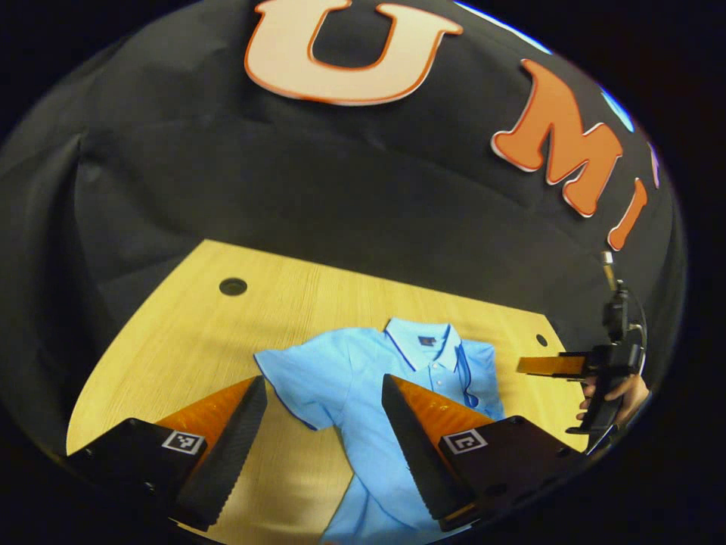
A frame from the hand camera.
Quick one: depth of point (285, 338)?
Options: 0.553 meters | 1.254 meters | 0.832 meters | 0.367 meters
0.367 meters
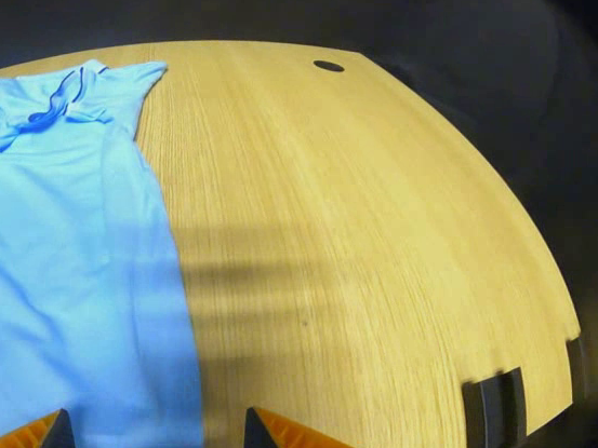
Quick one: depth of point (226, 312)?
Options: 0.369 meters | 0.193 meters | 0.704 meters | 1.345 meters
0.193 meters
